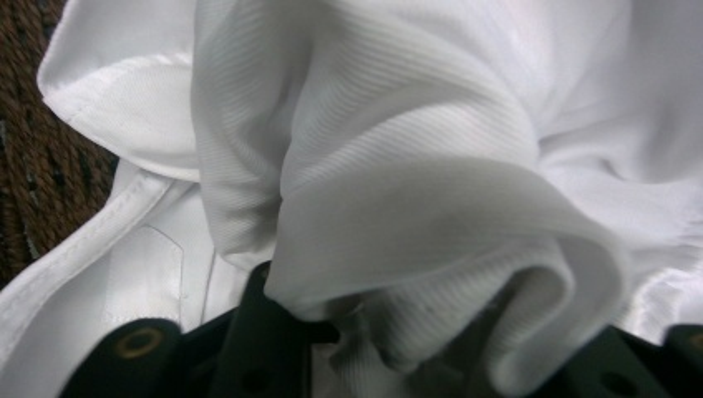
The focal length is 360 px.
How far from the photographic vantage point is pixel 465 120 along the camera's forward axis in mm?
61

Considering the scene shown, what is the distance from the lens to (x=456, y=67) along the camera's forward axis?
61 millimetres

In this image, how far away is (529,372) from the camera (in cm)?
6.0

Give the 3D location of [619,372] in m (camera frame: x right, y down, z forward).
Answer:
(0.041, 0.027, 0.055)

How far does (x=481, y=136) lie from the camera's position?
0.061 meters

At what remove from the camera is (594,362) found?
2.25 inches

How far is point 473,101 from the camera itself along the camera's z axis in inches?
2.41

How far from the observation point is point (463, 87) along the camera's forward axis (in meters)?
0.061

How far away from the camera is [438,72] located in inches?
2.41

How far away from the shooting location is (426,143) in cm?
6.0
